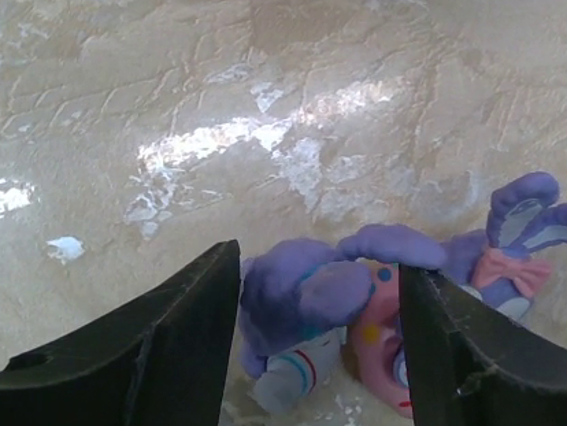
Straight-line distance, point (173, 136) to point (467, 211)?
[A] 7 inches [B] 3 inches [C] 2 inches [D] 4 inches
[D] 4 inches

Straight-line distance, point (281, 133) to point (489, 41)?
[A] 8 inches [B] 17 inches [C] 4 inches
[C] 4 inches

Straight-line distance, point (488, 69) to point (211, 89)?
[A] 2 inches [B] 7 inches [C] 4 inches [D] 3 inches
[C] 4 inches

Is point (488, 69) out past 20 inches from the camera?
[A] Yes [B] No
[B] No

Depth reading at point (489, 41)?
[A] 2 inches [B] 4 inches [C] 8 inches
[C] 8 inches

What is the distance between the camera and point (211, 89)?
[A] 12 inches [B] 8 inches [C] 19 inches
[B] 8 inches

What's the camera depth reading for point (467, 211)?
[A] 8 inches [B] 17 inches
[A] 8 inches

